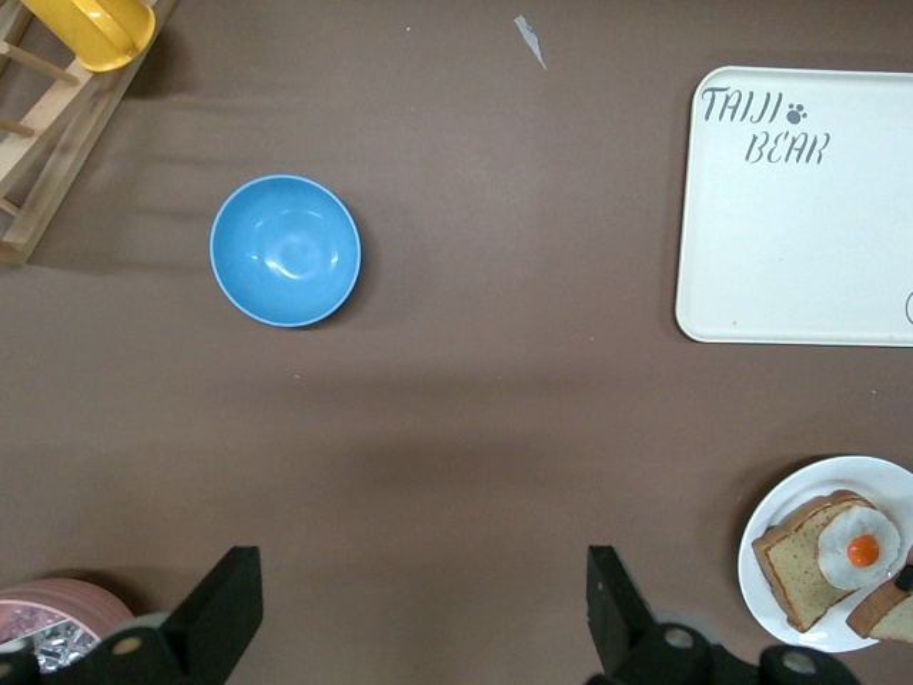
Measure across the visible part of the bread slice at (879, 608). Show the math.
Physical size ≈ 4.5 cm
Endpoints: (879, 587), (879, 638)
Size in pixels = 638 - 587 = 51 px
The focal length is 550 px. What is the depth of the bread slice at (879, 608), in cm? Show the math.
Depth = focal length × physical size / size in pixels = 550 × 4.5 / 51 = 48.5 cm
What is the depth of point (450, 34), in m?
0.52
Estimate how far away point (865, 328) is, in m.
0.57
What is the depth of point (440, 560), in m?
0.60
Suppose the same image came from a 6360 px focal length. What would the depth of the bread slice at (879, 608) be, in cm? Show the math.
Depth = focal length × physical size / size in pixels = 6360 × 4.5 / 51 = 561.2 cm
